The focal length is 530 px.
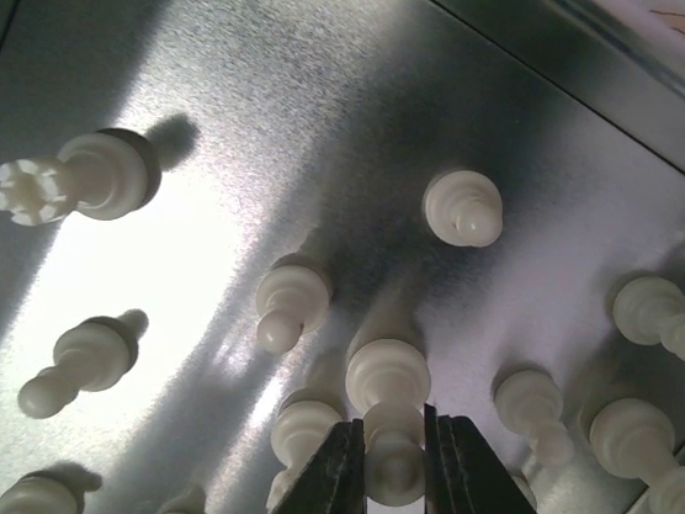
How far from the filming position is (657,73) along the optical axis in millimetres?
105

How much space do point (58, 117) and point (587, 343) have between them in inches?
5.01

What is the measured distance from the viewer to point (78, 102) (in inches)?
4.50

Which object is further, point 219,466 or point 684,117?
point 219,466

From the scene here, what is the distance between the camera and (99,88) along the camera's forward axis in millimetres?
113

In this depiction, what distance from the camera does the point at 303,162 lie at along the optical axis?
0.114m

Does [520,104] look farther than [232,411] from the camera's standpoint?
No

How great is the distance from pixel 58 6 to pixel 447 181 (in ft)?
0.279

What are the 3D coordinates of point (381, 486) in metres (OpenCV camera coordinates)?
(0.007, 0.039, 0.089)

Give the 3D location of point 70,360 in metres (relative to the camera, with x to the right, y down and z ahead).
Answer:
(-0.058, 0.022, 0.119)

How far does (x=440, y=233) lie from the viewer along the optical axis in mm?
109

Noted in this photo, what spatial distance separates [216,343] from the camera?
127mm

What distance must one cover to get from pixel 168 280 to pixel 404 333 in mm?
55

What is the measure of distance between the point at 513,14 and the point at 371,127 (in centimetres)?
3.6

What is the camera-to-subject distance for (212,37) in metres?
0.109

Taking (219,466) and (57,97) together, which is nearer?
(57,97)

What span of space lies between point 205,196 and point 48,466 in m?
0.082

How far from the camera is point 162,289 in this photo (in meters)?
0.124

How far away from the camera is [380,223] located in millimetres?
117

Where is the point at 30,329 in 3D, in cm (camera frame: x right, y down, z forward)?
(-7.2, 1.7, 12.9)
